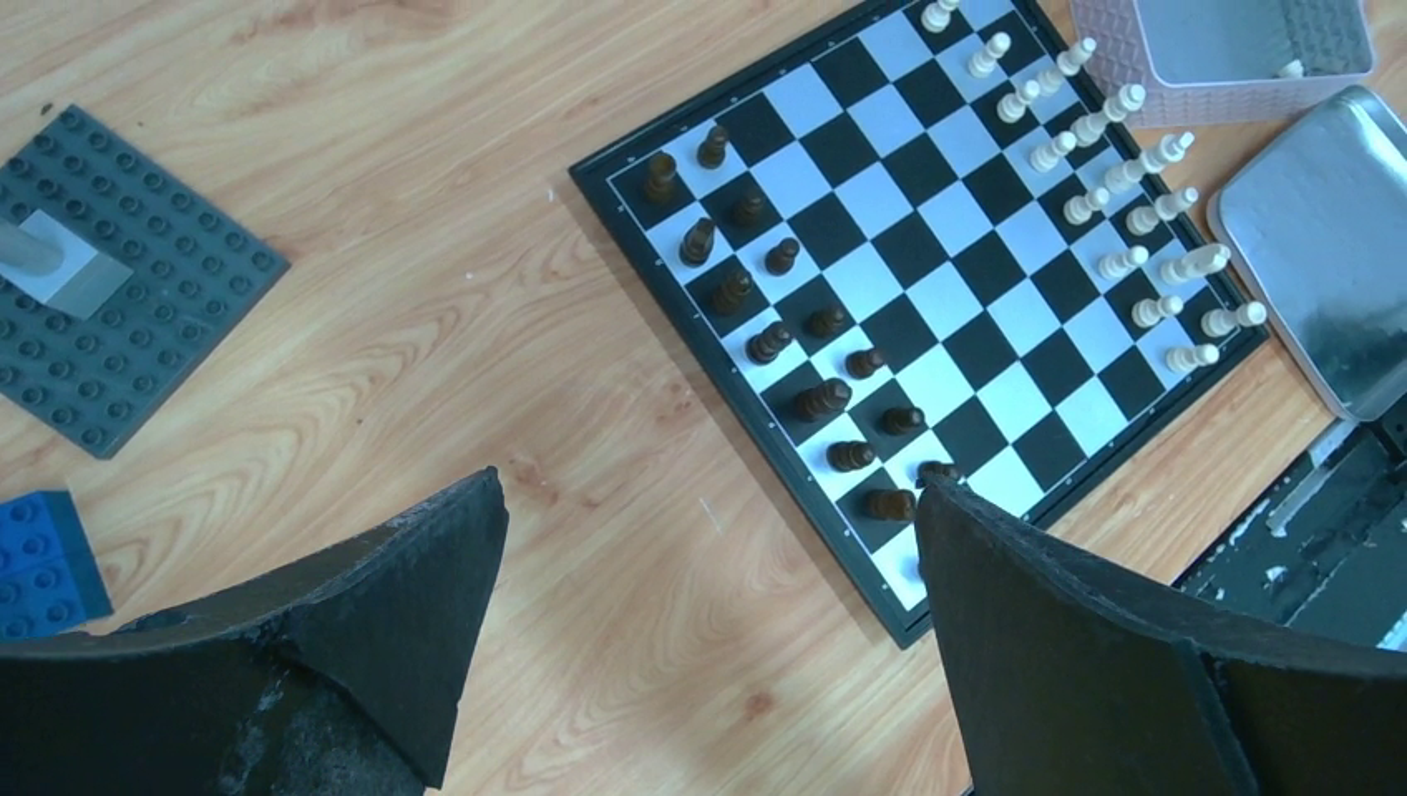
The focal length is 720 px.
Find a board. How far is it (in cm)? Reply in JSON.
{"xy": [905, 249], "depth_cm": 41.5}
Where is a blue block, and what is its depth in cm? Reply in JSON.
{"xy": [42, 561], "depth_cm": 31.9}
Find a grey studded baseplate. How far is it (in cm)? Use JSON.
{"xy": [125, 274], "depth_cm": 34.5}
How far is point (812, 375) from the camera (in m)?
0.395
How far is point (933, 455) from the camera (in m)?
0.401
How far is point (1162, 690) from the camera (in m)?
0.069
